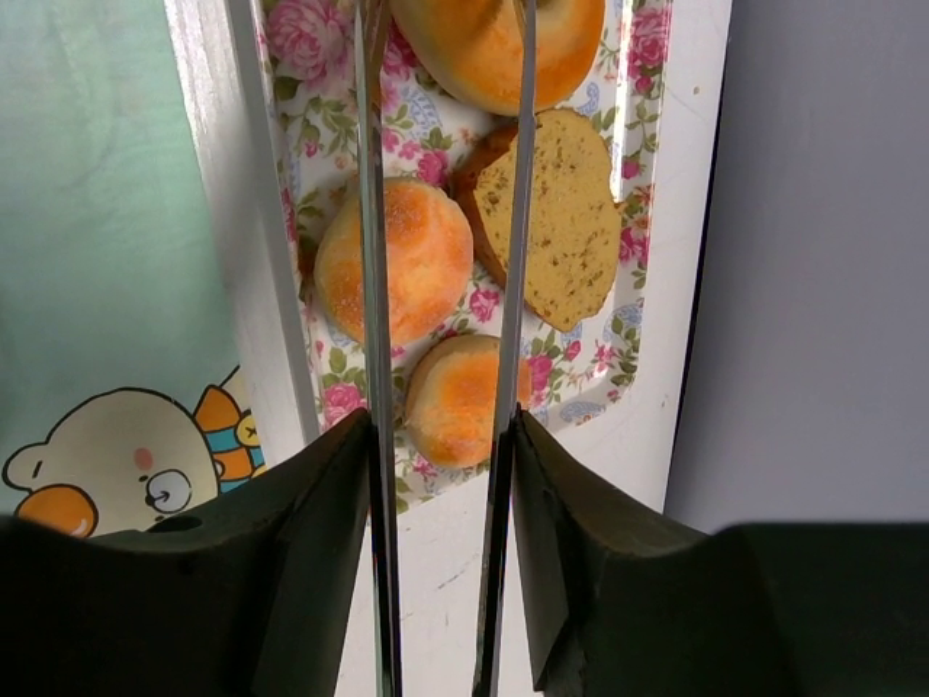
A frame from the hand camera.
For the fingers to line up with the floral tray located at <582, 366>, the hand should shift 7.9 cm right.
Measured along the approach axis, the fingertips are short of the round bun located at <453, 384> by 6.8 cm.
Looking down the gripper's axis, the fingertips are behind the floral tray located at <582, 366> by 13.9 cm.
